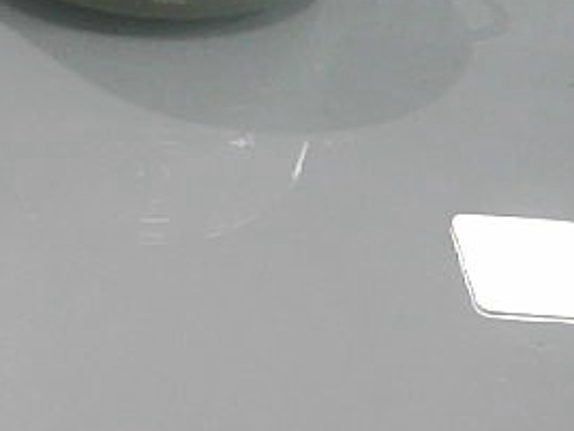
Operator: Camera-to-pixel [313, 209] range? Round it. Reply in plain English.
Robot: Maybe 48 cm.
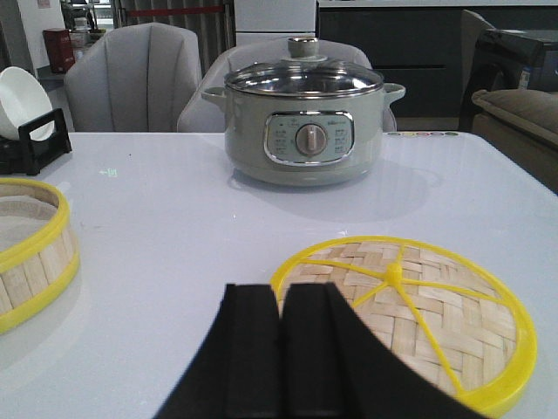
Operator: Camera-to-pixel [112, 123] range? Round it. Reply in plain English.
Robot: Maybe 154 cm.
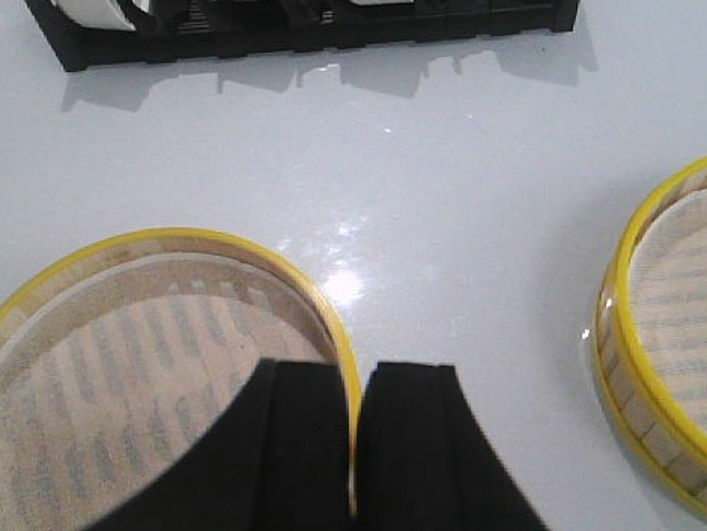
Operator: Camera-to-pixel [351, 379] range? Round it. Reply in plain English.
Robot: Maybe 38 cm.
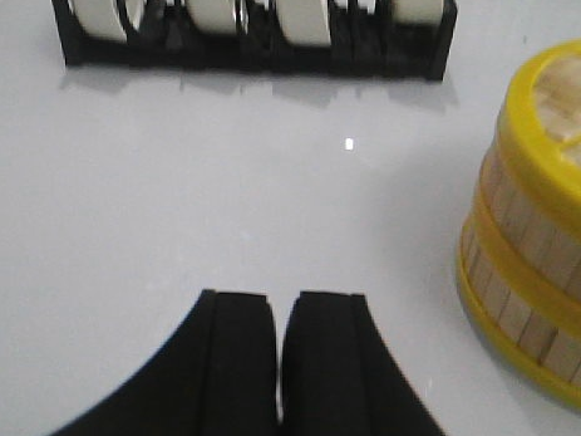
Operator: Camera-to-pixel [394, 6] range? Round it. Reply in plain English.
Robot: Maybe 64 cm.
